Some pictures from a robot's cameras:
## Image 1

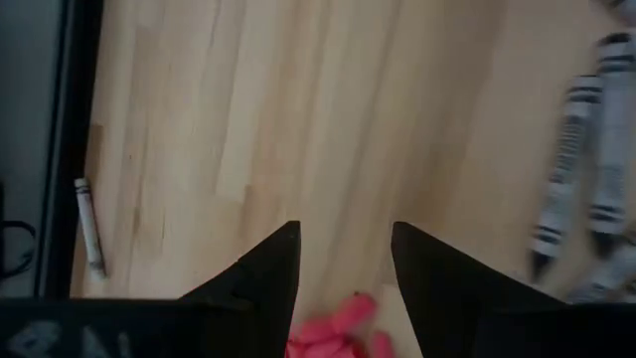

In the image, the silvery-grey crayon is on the right.
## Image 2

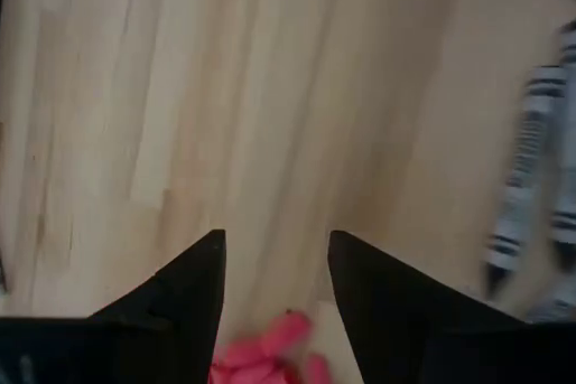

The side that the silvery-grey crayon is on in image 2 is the right.
